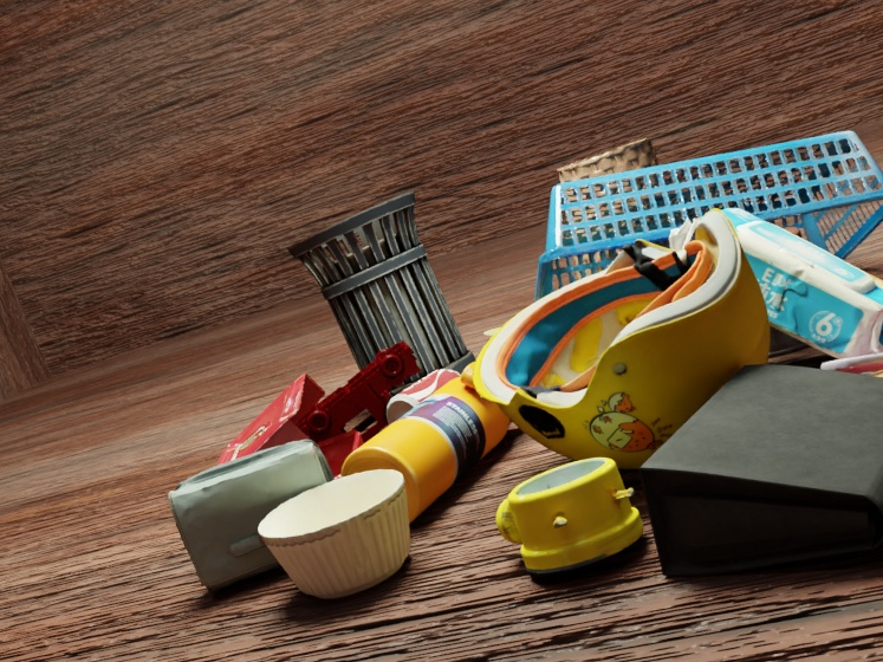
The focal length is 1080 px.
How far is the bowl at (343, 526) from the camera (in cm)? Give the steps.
Edges: (263, 542), (405, 479)
Physical span ≈ 11.7 cm
Span in the image = √((405 − 263)² + (542 − 479)²) = 155 px
Depth = focal length × physical span ÷ span in the image = 1080 × 11.7 ÷ 155 = 81.5 cm
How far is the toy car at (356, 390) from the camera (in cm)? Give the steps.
Edges: (309, 438), (414, 355)
Physical span ≈ 15.0 cm
Span in the image = √((414 − 309)² + (438 − 355)²) = 134 px
Depth = focal length × physical span ÷ span in the image = 1080 × 15.0 ÷ 134 = 120.9 cm
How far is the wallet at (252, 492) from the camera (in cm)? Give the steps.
Edges: (179, 533), (333, 476)
Physical span ≈ 13.5 cm
Span in the image = √((333 − 179)² + (533 − 476)²) = 164 px
Depth = focal length × physical span ÷ span in the image = 1080 × 13.5 ÷ 164 = 88.9 cm
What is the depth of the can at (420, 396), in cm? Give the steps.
Edges: (386, 419), (457, 371)
Physical span ≈ 9.3 cm
Span in the image = √((457 − 386)² + (419 − 371)²) = 86 px
Depth = focal length × physical span ÷ span in the image = 1080 × 9.3 ÷ 86 = 116.8 cm
